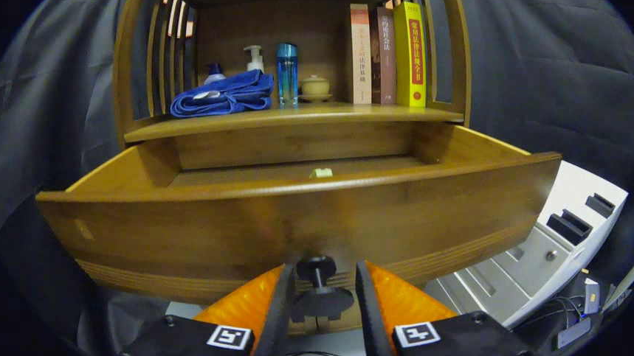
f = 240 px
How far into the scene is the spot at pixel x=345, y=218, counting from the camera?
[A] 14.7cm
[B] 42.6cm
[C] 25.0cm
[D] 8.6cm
A
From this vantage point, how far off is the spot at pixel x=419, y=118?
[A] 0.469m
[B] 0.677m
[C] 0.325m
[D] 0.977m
C
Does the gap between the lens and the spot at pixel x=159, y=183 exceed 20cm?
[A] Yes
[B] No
A
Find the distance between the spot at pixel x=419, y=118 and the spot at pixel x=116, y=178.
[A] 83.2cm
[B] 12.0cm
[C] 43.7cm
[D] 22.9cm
C
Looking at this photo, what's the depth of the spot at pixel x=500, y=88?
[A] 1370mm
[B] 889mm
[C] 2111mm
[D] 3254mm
B
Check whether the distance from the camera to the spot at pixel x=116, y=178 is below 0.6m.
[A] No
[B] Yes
B
